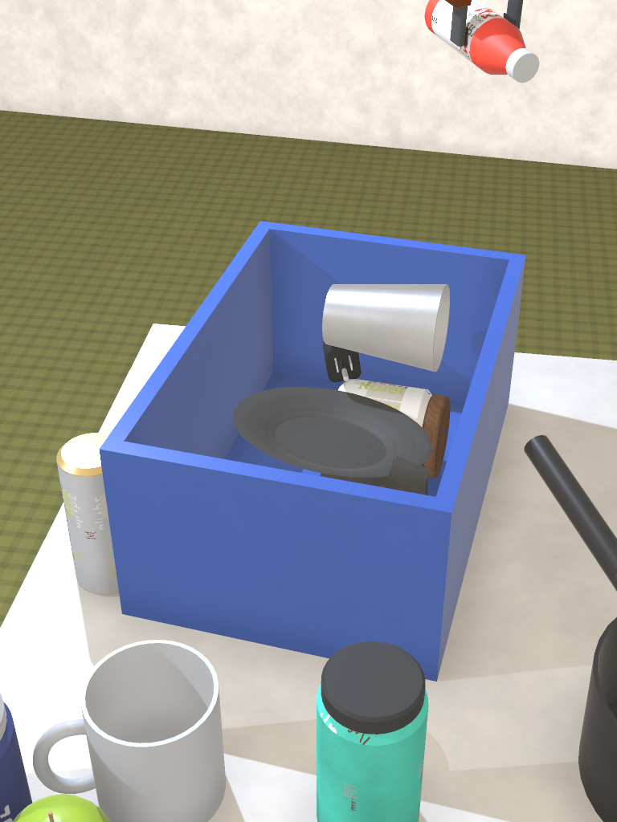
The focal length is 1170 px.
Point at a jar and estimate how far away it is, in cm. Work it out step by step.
Pixel: (370, 735)
Edges: (316, 731), (426, 731)
Size in the image = 426 − 316 = 110 px
Real size ≈ 6.7 cm
Distance from the camera = focal length × real size / size in the image = 1170 × 6.7 / 110 = 71.3 cm
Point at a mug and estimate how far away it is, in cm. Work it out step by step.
Pixel: (143, 712)
Edges: (46, 730), (221, 730)
Size in the image = 221 − 46 = 175 px
Real size ≈ 11.2 cm
Distance from the camera = focal length × real size / size in the image = 1170 × 11.2 / 175 = 74.9 cm
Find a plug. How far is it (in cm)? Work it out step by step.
Pixel: (341, 364)
Edges: (340, 348), (344, 380)
Size in the image = √((344 − 340)² + (380 − 348)²) = 32 px
Real size ≈ 3.0 cm
Distance from the camera = focal length × real size / size in the image = 1170 × 3.0 / 32 = 109.7 cm
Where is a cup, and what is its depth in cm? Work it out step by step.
Pixel: (390, 321)
Edges: (381, 357), (389, 284)
Size in the image = √((389 − 381)² + (357 − 284)²) = 73 px
Real size ≈ 6.3 cm
Distance from the camera = focal length × real size / size in the image = 1170 × 6.3 / 73 = 101.0 cm
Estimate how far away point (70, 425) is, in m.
2.22
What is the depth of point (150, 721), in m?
0.84
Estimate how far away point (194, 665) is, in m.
0.79
